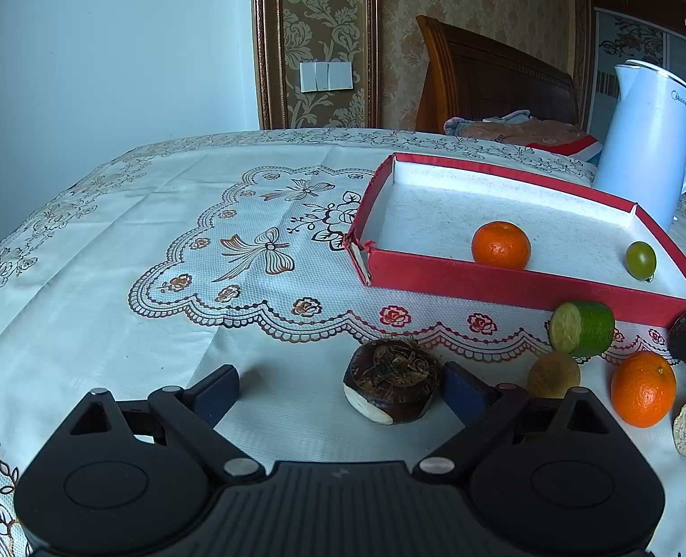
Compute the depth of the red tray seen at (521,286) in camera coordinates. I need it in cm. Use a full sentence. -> The red tray seen at (521,286) appears at a camera distance of 17.9 cm.
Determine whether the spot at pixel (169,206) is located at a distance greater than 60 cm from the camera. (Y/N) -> N.
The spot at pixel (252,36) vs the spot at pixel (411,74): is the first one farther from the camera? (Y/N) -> N.
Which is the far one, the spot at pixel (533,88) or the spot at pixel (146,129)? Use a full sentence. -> For the spot at pixel (533,88) versus the spot at pixel (146,129), the deeper object is the spot at pixel (533,88).
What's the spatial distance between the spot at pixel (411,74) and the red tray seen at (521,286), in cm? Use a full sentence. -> The distance from the spot at pixel (411,74) to the red tray seen at (521,286) is 117.2 cm.
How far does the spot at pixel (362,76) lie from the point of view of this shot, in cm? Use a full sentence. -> Measured from the camera, the spot at pixel (362,76) is 90.3 cm away.
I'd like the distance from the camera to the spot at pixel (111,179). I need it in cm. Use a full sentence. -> The spot at pixel (111,179) sits 44.6 cm from the camera.
